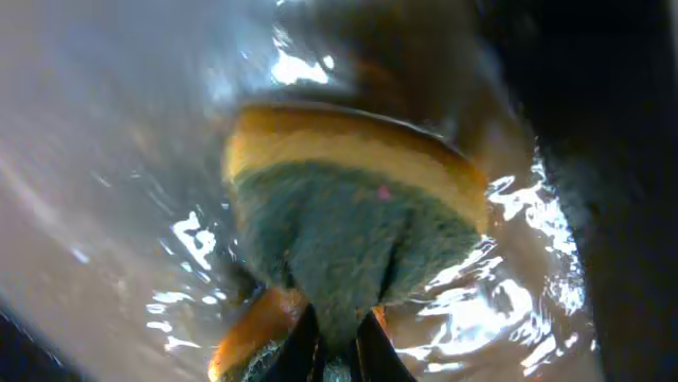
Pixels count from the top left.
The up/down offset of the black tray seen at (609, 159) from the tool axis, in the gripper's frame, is 4.4 centimetres up.
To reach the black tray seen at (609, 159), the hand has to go right.
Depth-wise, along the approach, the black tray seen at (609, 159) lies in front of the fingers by 0.6 centimetres.
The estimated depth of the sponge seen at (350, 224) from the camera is 8.5 centimetres.
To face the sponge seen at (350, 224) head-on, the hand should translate 0.4 centimetres right and 2.8 centimetres up.
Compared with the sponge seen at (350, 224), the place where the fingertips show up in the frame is lower.
